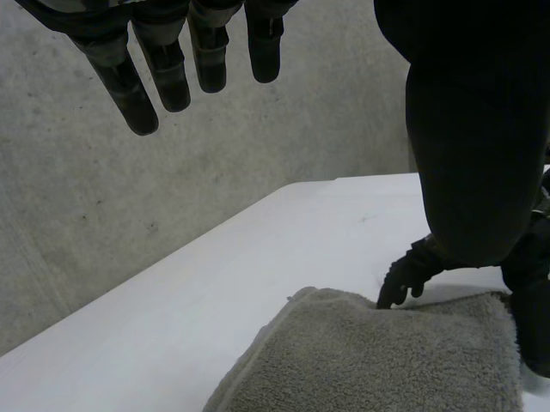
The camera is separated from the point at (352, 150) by 129.2cm.
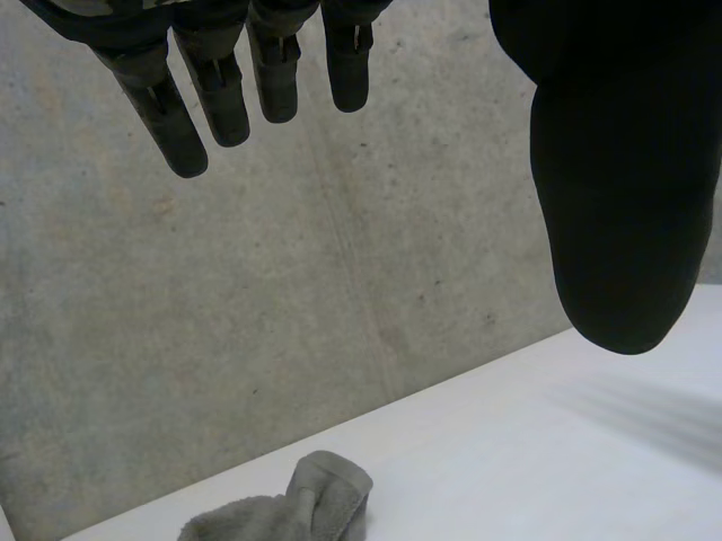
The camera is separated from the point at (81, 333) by 62.5cm.
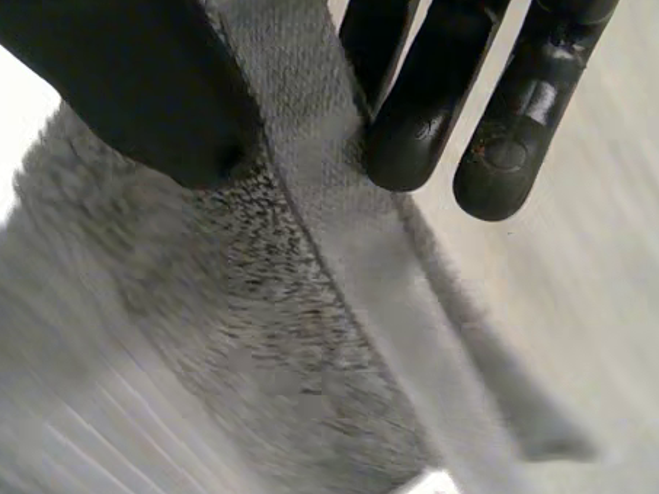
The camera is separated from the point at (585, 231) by 56.4cm.
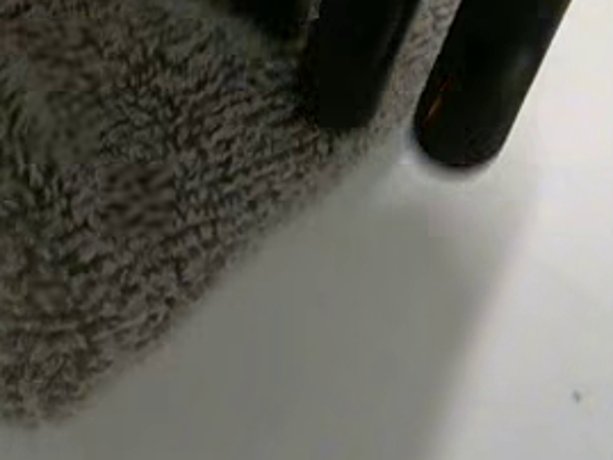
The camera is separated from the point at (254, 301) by 15.2cm.
